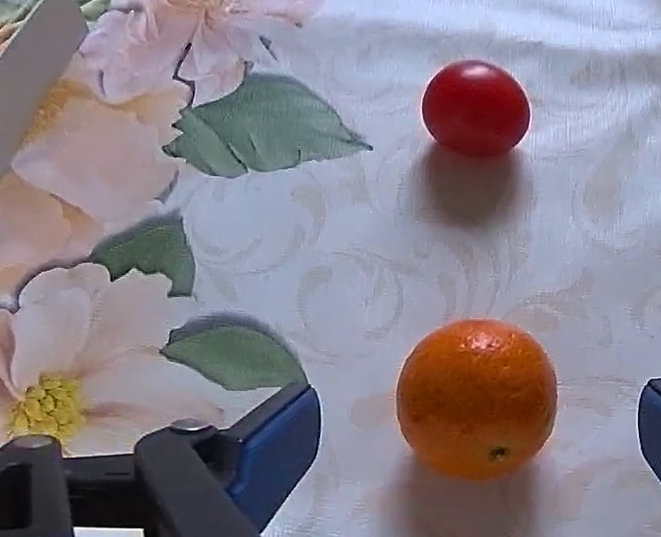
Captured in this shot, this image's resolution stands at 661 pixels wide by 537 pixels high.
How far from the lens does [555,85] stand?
9.11 inches

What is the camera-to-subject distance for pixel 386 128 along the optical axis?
0.230 meters

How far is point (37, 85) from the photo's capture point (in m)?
0.241

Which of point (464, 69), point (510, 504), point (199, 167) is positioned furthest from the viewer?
point (199, 167)

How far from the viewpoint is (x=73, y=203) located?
0.228 metres

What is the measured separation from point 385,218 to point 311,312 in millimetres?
37

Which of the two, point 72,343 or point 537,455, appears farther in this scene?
point 72,343

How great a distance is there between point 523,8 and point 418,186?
0.096 meters

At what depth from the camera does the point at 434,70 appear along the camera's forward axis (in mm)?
241

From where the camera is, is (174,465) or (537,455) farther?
(537,455)

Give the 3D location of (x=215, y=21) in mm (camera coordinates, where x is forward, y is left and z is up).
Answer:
(271, 48, 95)

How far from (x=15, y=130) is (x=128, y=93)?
4.5cm

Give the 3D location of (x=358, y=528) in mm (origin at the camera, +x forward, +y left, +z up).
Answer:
(161, -5, -61)

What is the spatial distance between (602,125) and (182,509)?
18.9 cm

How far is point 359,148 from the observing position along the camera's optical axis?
0.226m

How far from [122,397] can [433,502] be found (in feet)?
0.284

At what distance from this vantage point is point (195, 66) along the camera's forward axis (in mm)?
259

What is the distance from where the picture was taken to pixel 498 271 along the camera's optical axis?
7.68 inches

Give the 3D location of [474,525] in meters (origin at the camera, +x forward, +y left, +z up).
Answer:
(0.158, -0.031, -0.060)

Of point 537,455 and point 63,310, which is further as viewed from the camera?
point 63,310

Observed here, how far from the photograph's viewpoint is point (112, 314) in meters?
0.204

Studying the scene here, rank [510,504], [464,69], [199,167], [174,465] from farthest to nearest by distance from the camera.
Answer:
1. [199,167]
2. [464,69]
3. [510,504]
4. [174,465]

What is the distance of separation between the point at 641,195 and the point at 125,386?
16.0 centimetres
